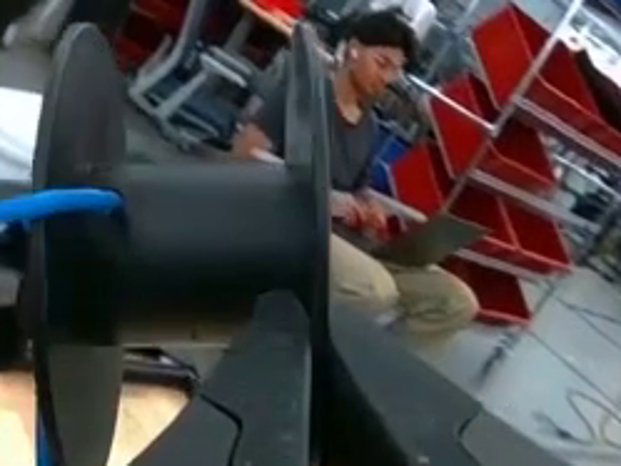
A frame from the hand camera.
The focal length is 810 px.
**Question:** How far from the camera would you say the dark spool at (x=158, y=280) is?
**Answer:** 0.12 m

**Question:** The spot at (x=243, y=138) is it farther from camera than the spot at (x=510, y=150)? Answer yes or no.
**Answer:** no

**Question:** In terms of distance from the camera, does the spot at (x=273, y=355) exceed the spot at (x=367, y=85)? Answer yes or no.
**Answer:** no

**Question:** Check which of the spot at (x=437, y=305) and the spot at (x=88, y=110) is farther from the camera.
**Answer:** the spot at (x=437, y=305)

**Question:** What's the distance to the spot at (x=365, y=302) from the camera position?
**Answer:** 2.21 m

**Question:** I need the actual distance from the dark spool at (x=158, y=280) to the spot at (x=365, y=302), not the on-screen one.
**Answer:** 2.10 m

